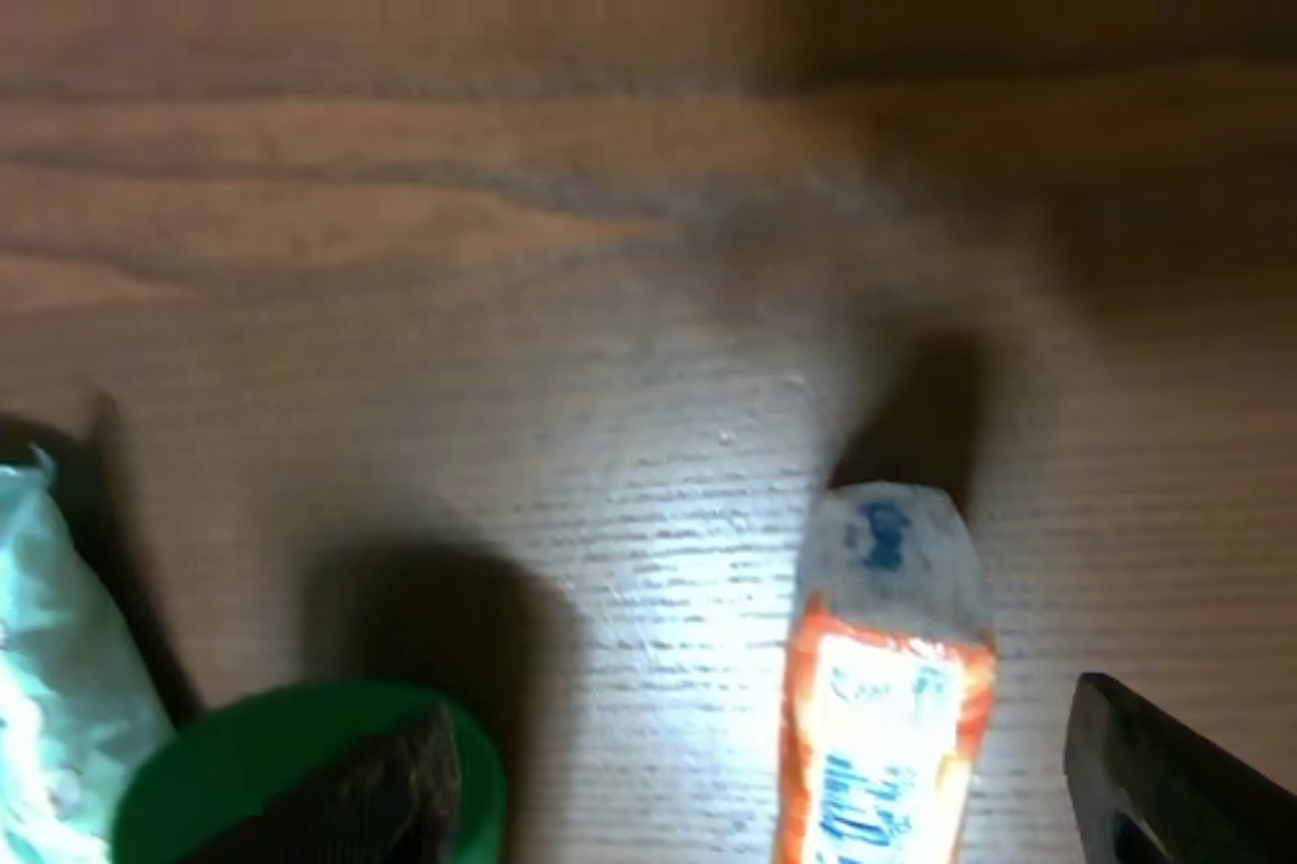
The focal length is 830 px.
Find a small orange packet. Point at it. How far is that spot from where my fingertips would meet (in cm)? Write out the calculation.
Where the fingertips would meet: at (742, 758), depth ≈ 9.5 cm
Small orange packet: at (890, 651), depth ≈ 10.5 cm
Ahead = object depth - fingertip depth = 10.5 - 9.5 = 1.0 cm
Right of the fingertips ≈ 1.9 cm
Down from the fingertips ≈ -1.0 cm
Straight-line distance = √(ahead² + right² + down²) = √(1.0² + 1.9² + (-1.0)²) = 2.4 cm
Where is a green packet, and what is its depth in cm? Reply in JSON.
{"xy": [52, 722], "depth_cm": 17.0}
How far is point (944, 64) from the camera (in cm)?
13.2
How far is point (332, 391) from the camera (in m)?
0.167
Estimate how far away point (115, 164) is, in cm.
15.9
